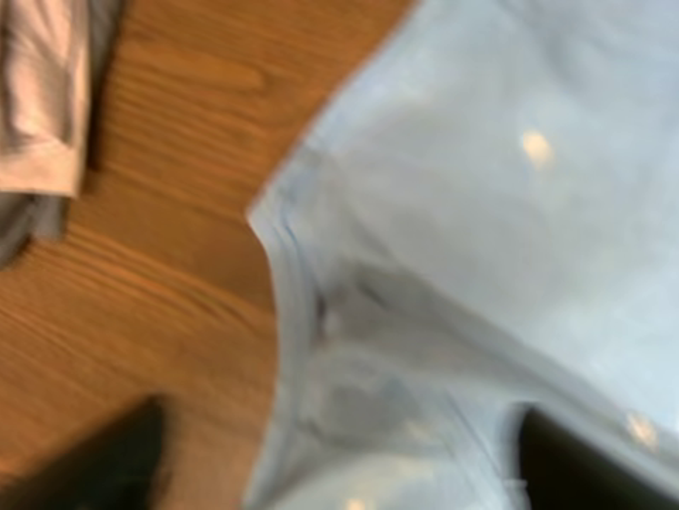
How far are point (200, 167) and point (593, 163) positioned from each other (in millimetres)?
208

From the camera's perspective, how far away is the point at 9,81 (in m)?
0.22

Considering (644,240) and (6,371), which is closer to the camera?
(644,240)

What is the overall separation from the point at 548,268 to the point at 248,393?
17.8 cm

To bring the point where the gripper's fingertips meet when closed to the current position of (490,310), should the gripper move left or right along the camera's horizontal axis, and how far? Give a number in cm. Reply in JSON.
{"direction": "right", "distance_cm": 7.8}

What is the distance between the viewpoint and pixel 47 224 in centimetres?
27.4

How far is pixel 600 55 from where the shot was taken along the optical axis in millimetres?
218

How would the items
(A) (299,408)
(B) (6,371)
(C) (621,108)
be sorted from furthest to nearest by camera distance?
(B) (6,371)
(A) (299,408)
(C) (621,108)

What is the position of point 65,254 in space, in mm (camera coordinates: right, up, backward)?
(-168, 0, -282)

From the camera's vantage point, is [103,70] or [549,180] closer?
[549,180]

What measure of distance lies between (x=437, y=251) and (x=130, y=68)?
20.4cm

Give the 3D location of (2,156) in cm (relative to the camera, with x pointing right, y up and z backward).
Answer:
(-17.3, 5.0, -23.6)

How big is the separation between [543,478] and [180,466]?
258 millimetres

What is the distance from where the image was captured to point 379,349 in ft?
0.82

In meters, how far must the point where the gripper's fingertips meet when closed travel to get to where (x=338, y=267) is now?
0.16

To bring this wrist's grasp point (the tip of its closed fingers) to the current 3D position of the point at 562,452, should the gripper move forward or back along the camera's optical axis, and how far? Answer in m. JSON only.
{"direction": "back", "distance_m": 0.026}

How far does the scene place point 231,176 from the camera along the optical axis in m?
0.26

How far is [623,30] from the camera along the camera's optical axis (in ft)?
0.70

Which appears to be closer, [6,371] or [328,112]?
[328,112]

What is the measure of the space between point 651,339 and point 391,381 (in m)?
0.13

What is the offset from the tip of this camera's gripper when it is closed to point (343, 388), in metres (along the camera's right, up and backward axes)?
(0.002, -0.040, -0.161)

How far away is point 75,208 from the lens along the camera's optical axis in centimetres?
27.9

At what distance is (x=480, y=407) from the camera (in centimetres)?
24.3

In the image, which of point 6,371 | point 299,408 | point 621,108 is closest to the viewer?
point 621,108

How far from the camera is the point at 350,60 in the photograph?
9.57 inches

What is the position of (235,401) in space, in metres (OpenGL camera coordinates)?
(-0.061, -0.085, -0.268)

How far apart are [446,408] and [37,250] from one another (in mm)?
263
